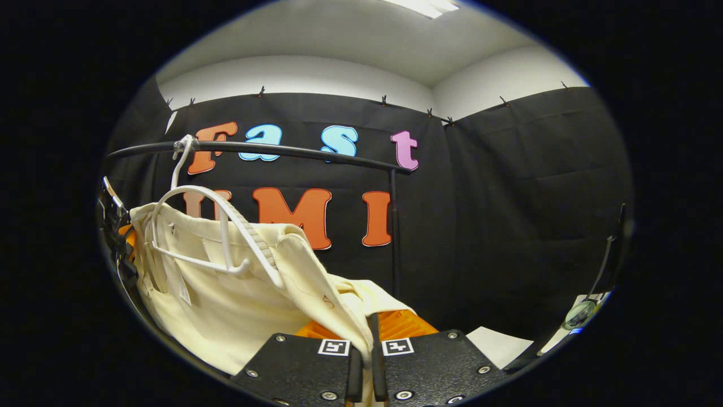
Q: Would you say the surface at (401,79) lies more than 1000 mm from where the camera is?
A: yes
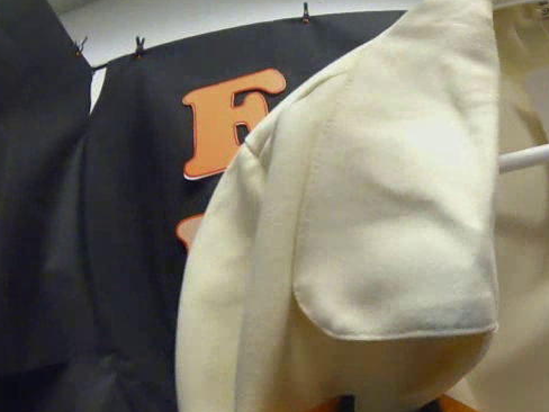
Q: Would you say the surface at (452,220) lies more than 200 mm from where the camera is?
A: no
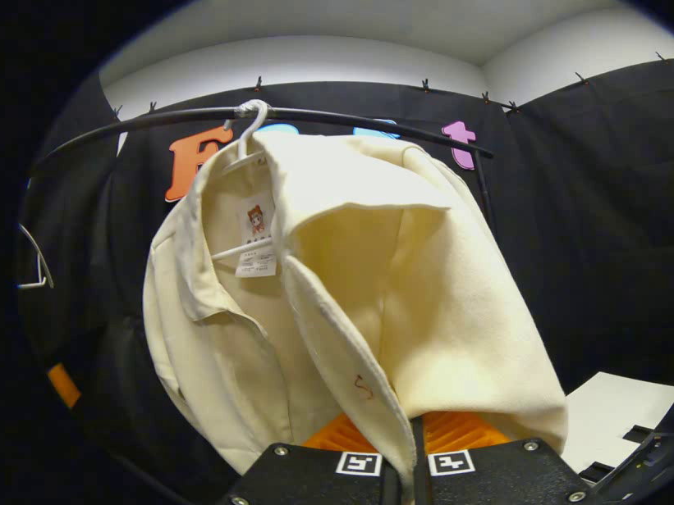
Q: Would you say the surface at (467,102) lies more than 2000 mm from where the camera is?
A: no
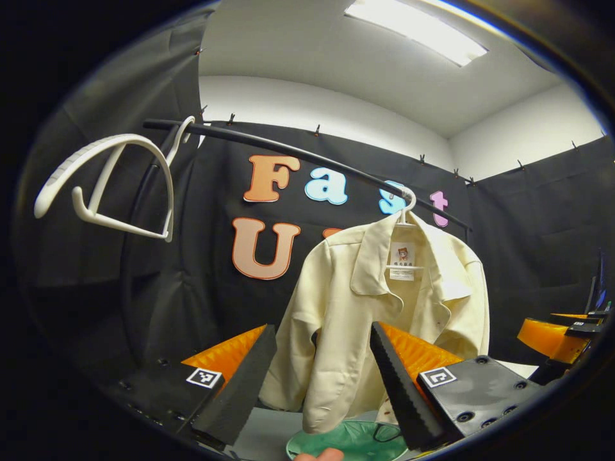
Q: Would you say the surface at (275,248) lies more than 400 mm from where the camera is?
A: yes
